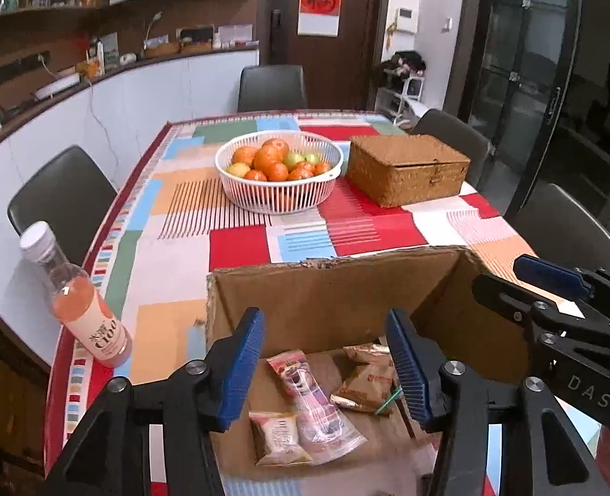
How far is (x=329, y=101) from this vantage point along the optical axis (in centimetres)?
223.2

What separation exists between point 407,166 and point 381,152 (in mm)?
62

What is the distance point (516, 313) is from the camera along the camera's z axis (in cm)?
10.5

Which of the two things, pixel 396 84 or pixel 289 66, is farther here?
pixel 396 84

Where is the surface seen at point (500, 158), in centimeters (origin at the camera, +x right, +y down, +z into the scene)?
(118.0, -54.7, 136.7)

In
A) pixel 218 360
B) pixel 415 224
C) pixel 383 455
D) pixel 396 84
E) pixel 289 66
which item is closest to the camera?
pixel 218 360

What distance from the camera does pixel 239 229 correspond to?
476 millimetres

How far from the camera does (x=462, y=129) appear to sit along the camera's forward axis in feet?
2.378

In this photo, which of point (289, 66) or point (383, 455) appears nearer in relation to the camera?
point (383, 455)

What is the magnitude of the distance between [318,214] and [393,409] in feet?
1.163

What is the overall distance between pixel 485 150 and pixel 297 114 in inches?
27.06

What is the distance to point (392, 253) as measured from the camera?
22.6cm

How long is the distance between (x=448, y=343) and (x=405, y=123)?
1.961m

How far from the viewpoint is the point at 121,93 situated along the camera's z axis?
128.8 cm

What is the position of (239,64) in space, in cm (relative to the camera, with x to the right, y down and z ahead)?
(-43.4, -115.7, 149.8)

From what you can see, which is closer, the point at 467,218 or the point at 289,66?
the point at 467,218

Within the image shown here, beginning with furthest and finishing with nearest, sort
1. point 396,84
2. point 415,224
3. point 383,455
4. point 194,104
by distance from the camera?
point 396,84
point 194,104
point 415,224
point 383,455

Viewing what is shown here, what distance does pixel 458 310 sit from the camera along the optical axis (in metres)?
0.257

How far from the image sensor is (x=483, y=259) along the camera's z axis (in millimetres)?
438

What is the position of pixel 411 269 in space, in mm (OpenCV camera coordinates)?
(94, 19, 238)

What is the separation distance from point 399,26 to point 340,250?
7.330 feet

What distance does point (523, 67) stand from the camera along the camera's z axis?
3.184ft

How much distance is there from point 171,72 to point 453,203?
178.5cm
